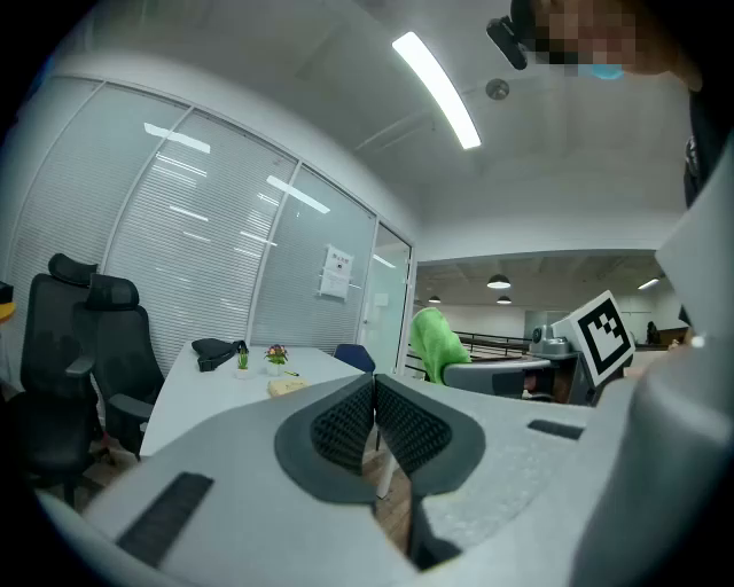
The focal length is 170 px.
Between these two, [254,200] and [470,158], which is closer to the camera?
[254,200]

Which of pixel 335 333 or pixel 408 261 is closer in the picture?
pixel 335 333

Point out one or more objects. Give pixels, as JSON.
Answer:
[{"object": "linear ceiling lights", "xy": [437, 88]}]

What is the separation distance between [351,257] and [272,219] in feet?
2.778

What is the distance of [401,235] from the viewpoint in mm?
2504

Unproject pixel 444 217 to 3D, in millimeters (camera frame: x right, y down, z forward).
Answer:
(1283, -1246, 2667)

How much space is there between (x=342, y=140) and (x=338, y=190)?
0.731m

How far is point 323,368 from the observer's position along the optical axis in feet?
3.215

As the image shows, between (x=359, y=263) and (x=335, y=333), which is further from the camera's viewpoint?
(x=359, y=263)

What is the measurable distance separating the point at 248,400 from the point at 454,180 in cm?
358.3

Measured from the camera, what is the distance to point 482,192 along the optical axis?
7.455 feet

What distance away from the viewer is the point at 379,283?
2.212 metres

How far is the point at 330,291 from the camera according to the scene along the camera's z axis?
5.262 feet

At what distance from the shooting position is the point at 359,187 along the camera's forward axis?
1873 millimetres

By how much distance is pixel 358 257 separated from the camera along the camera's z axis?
1.868 meters

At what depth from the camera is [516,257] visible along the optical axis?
1.882 meters

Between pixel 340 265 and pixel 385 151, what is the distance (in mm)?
1983

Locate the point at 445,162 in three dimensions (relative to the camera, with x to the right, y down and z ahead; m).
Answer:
(1.168, -1.956, 2.145)
